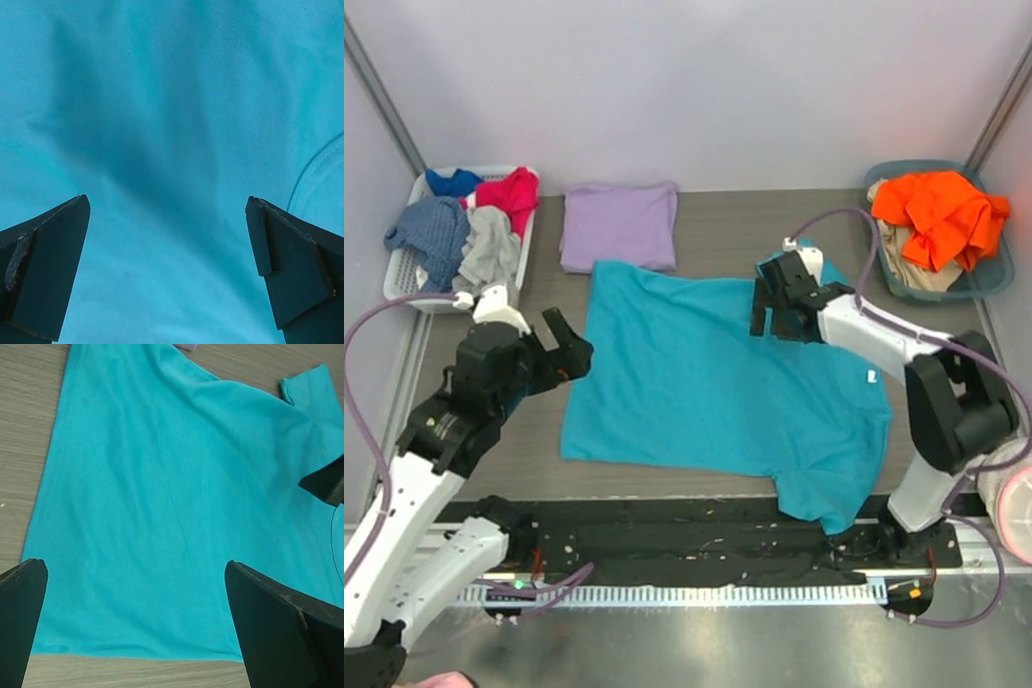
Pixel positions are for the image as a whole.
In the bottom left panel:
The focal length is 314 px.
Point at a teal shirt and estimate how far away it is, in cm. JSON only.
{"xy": [190, 495], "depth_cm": 41.9}
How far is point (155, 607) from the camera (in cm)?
38.0
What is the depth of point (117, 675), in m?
0.354
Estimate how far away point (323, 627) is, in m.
0.071
